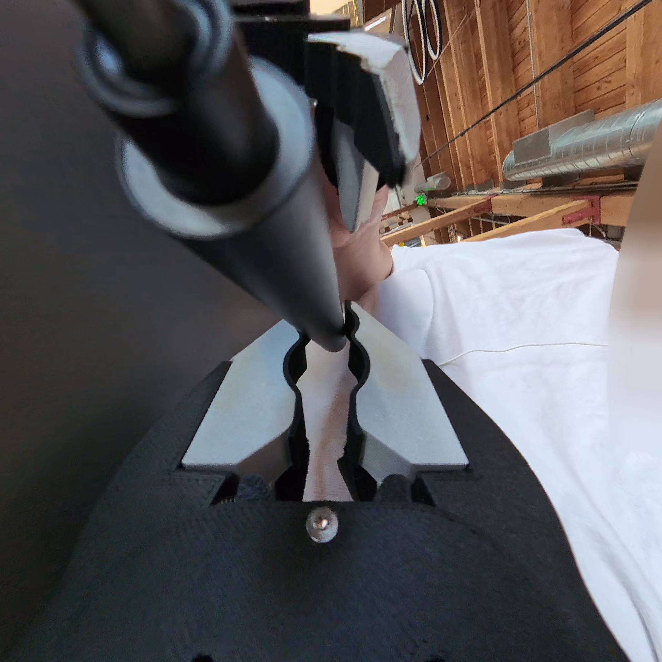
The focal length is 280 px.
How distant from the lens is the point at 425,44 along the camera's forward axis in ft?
11.250

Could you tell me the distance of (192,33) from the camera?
0.096 ft

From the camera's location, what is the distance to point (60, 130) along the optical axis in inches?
4.00

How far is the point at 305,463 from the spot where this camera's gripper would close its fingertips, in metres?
0.098

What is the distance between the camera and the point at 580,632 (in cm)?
4.1

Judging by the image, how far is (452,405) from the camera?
7.8 centimetres

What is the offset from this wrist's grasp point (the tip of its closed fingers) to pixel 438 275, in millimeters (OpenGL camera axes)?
(100, 38, -106)

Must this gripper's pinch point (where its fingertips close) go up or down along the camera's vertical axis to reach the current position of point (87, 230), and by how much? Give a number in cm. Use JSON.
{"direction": "up", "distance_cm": 2.2}

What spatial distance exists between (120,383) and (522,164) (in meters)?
3.945

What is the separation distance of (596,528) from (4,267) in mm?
248

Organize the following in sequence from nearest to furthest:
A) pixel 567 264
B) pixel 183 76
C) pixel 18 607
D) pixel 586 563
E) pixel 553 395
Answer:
pixel 183 76 → pixel 18 607 → pixel 586 563 → pixel 553 395 → pixel 567 264

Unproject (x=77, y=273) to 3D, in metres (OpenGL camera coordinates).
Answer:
(-0.085, 0.019, -0.093)

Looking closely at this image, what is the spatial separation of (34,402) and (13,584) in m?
0.040

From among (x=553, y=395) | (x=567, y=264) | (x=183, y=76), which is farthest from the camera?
(x=567, y=264)

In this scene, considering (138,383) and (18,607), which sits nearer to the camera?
(18,607)

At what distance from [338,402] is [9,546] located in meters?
0.149

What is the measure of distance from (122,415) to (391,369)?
0.091 metres

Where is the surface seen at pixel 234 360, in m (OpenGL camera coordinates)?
(-0.033, -0.010, -0.096)

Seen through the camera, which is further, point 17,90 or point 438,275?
point 438,275

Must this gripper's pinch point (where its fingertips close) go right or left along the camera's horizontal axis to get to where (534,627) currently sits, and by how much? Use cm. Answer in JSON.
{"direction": "right", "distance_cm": 2.9}

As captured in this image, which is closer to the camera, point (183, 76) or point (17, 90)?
point (183, 76)

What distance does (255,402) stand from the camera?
0.079 meters

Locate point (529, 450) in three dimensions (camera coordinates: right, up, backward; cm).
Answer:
(11.2, -6.7, -15.6)

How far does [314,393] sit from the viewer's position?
19.2 centimetres

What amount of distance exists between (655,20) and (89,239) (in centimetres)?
347.9

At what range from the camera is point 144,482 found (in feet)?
0.199

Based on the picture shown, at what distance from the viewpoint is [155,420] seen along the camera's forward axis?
0.342 feet
